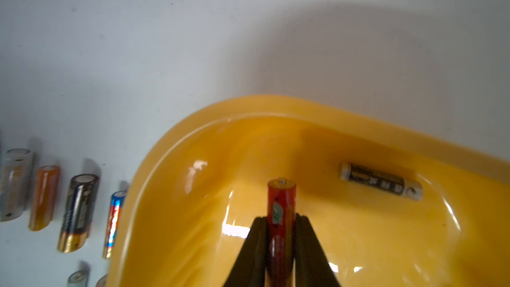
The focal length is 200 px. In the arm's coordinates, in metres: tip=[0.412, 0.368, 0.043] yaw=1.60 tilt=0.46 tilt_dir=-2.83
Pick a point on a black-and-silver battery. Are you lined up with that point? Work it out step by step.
Black-and-silver battery: at (381, 180)
Where the gripper would land: (278, 226)
Error right in the picture ~ 0.053 m
Error up in the picture ~ 0.018 m
Picture right, in the arm's axes = (cos(yaw), sin(yaw)) = (cos(1.60), sin(1.60)) = (-0.029, 1.000)
Picture up, in the arm's axes = (-sin(yaw), cos(yaw)) = (-1.000, -0.029)
Move = error right * picture right + error up * picture up = 0.053 * (-0.029, 1.000) + 0.018 * (-1.000, -0.029) = (-0.020, 0.052) m
New position = tip + move = (0.412, 0.368) + (-0.020, 0.052) = (0.392, 0.420) m
Distance to move = sqrt((-0.020)**2 + 0.052**2) = 0.056 m
Lined up (within 0.02 m)? 0.056 >= 0.02, so no
